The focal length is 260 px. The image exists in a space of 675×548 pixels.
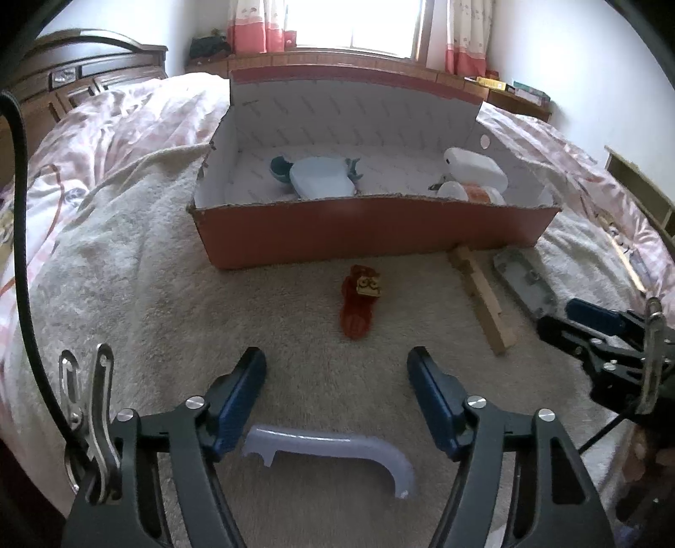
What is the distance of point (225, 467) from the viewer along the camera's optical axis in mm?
87

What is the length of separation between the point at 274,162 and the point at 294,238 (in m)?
0.08

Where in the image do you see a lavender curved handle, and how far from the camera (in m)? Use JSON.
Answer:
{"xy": [329, 451], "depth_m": 0.083}

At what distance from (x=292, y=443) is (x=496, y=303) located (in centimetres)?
13.7

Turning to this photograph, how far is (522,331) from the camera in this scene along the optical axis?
14.1 centimetres

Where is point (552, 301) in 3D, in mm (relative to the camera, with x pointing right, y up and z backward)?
(166, -14, -150)

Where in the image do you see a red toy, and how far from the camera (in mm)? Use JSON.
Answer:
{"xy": [359, 304], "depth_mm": 134}

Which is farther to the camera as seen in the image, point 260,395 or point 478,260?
point 478,260

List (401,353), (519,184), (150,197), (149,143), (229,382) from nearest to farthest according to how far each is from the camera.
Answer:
(229,382), (401,353), (150,197), (519,184), (149,143)

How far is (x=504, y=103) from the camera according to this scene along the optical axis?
1.57 metres

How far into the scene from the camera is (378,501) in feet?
0.28

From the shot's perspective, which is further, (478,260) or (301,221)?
(478,260)

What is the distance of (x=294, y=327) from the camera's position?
0.13m

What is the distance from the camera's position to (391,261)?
0.16 meters

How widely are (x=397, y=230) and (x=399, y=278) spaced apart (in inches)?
1.18

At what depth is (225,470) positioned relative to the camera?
0.09 meters

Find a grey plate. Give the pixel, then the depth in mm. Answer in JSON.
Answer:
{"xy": [525, 285], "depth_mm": 157}

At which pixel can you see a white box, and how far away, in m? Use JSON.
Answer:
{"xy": [475, 167], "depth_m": 0.169}

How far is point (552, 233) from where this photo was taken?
8.50 inches

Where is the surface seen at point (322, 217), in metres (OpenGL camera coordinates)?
(-0.008, 0.033, -0.127)

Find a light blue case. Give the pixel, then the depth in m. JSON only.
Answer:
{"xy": [323, 179], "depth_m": 0.167}

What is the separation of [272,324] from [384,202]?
8.5cm

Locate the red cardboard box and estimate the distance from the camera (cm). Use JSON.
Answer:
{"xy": [371, 228], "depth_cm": 14.0}
